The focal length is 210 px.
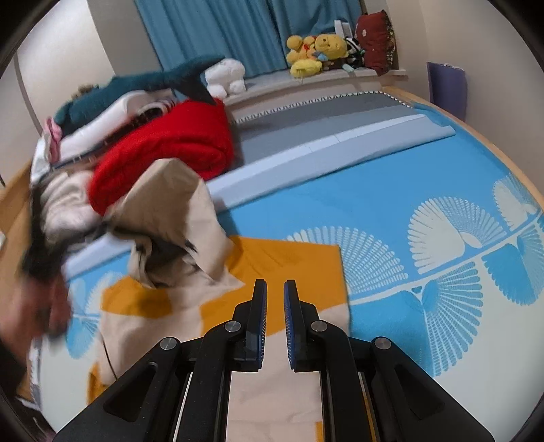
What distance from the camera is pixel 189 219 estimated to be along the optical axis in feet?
1.173

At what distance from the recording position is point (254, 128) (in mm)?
825

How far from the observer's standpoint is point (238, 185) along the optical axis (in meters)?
0.526

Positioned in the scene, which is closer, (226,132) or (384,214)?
(384,214)

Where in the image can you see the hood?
[170,210]

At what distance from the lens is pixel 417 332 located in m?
0.217

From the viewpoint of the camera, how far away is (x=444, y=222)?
30.3 centimetres

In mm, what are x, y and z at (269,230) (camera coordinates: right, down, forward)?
(-8, 0, 424)

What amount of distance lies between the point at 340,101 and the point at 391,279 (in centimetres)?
87.5

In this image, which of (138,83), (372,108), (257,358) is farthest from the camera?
(372,108)

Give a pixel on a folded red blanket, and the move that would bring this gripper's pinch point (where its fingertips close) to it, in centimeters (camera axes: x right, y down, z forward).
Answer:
(176, 146), offset (-26.0, -26.2, 35.7)

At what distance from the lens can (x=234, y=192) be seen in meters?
0.518

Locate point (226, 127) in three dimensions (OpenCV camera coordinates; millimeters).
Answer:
(-155, -339, 620)

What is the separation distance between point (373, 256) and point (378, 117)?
605mm

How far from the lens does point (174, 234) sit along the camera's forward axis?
359 millimetres

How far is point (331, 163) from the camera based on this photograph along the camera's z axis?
0.494 meters

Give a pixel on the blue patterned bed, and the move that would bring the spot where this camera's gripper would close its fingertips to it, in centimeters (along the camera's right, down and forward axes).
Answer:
[390,203], offset (23.7, -9.2, 24.7)

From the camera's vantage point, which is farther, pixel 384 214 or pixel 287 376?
pixel 384 214

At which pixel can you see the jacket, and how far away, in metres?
(163,306), 0.344 metres

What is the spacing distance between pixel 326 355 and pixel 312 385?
8.14 inches

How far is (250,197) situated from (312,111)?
57.3cm
